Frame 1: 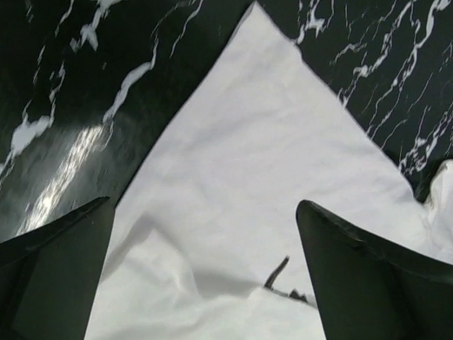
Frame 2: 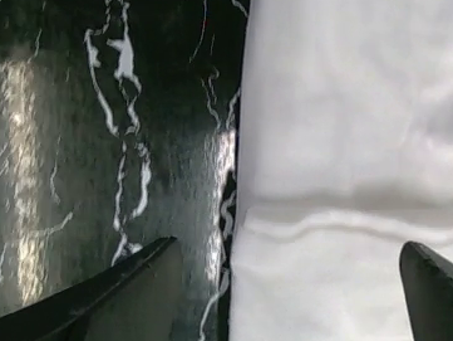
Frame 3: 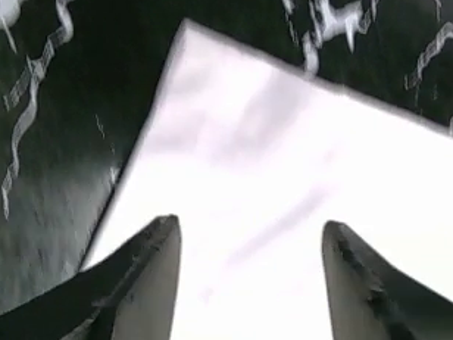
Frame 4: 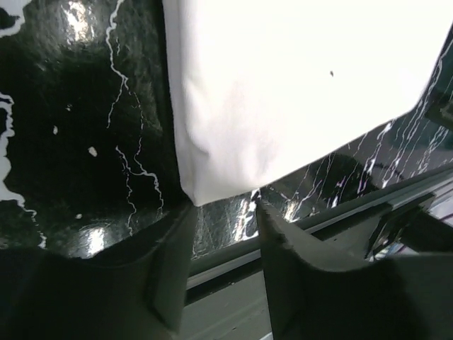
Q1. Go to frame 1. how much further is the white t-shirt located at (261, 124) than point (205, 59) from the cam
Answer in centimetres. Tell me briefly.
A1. Roughly 4.5 cm.

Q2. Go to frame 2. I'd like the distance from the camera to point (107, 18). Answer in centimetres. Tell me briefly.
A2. Roughly 20.8 cm from the viewpoint.

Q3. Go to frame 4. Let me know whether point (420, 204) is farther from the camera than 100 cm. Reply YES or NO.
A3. NO.

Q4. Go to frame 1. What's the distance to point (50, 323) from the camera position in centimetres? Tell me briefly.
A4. The depth is 8.9 cm.

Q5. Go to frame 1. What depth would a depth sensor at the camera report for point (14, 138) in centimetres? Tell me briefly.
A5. That's 19.4 cm.

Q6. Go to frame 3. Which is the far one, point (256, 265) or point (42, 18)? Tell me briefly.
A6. Point (256, 265), by depth.

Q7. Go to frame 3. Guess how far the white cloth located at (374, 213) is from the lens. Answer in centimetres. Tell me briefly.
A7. That's 23.7 cm.

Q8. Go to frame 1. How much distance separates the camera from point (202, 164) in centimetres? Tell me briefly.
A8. Estimated at 26.9 cm.

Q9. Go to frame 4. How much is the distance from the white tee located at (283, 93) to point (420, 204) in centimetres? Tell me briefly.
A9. It comes to 43.9 cm.

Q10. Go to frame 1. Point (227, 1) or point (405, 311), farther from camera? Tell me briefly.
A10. That's point (227, 1).

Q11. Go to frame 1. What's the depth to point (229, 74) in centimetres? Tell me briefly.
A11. Close to 25.3 cm.

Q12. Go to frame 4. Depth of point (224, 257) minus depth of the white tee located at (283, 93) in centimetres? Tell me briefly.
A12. Depth difference is 7.8 cm.

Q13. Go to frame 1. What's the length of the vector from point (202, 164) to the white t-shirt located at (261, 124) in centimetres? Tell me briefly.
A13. approx 6.1 cm

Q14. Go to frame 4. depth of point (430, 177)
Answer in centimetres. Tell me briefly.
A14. 44.6 cm from the camera.

